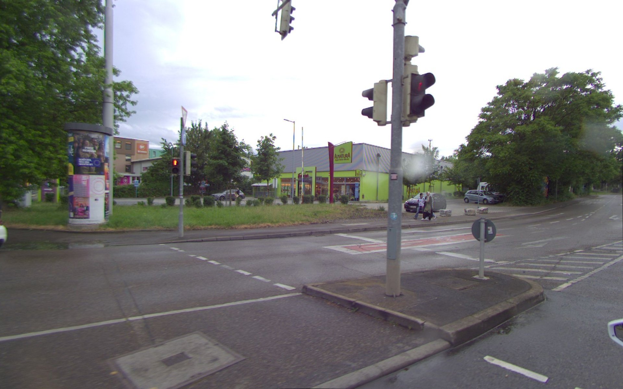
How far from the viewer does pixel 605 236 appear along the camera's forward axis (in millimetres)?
12445

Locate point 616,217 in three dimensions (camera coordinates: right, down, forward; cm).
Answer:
(1917, 125, 2020)

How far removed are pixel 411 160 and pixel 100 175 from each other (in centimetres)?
3496

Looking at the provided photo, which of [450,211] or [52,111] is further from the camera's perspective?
[450,211]

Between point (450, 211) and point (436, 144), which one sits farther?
point (436, 144)

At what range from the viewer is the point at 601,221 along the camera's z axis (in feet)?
58.7

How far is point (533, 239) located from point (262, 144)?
2163cm

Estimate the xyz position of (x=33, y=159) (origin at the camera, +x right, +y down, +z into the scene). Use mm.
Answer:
(-12658, -1649, 14427)

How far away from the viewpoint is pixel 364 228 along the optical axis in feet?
49.7

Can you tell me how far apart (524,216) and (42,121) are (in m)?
28.4

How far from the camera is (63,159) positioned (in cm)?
1508

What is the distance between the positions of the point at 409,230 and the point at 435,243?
3432mm

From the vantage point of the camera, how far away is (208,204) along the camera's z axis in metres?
19.8

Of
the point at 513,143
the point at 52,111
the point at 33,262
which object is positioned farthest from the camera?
the point at 513,143

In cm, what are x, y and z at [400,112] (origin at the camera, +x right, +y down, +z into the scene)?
(122, -115, 451)

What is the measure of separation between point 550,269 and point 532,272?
1.53 feet

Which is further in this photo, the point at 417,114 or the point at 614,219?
the point at 614,219

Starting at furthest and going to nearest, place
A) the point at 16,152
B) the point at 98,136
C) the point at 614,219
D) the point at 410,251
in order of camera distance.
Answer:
the point at 614,219
the point at 16,152
the point at 98,136
the point at 410,251

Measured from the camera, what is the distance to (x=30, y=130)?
14.6m

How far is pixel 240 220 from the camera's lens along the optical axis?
14.9 metres

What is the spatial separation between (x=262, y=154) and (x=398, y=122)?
2411cm

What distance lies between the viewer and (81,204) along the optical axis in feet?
41.9

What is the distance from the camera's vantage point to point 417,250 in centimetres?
942
